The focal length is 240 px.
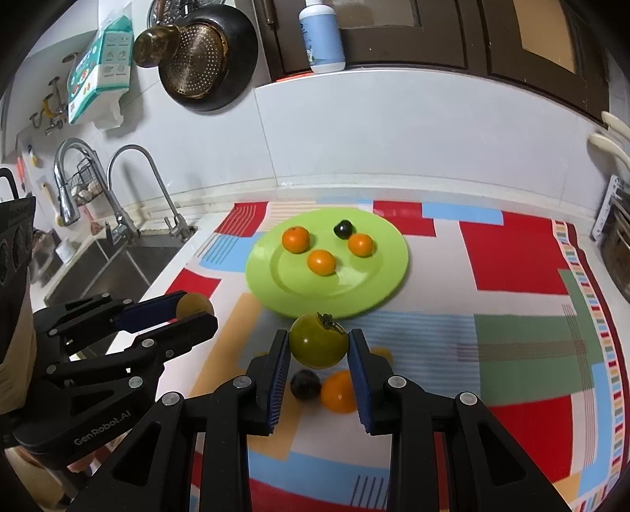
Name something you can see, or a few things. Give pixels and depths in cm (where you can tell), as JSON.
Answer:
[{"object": "dark fruit", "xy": [343, 229], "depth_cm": 34.6}, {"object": "brown fruit", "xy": [193, 305], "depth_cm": 14.6}, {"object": "sink", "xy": [106, 272]}, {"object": "cloth", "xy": [512, 252], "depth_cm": 28.6}, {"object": "green tomato", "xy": [318, 341], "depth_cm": 10.6}, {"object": "green plate", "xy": [369, 295], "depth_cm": 26.2}]

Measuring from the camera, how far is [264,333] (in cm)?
26.6

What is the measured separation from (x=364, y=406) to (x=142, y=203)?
81.4cm

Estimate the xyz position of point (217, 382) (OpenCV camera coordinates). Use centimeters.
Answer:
(-10.9, 12.0, 22.6)

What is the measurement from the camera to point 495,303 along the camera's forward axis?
0.24m

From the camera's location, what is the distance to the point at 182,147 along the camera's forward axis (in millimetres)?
432

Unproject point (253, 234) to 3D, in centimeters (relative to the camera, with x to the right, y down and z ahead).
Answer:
(-11.6, -6.5, 42.0)

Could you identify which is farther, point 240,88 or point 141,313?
point 240,88

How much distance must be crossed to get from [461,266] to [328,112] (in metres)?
0.31

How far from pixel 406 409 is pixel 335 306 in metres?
0.20

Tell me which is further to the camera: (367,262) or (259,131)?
(259,131)

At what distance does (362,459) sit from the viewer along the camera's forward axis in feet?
0.51

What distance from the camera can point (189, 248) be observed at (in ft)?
1.42

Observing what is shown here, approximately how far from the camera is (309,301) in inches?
10.88

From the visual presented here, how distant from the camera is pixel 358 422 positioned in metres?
0.18

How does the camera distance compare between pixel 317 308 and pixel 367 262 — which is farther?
pixel 367 262

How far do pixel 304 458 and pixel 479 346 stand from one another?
0.20 m

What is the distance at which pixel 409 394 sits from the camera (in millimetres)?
68
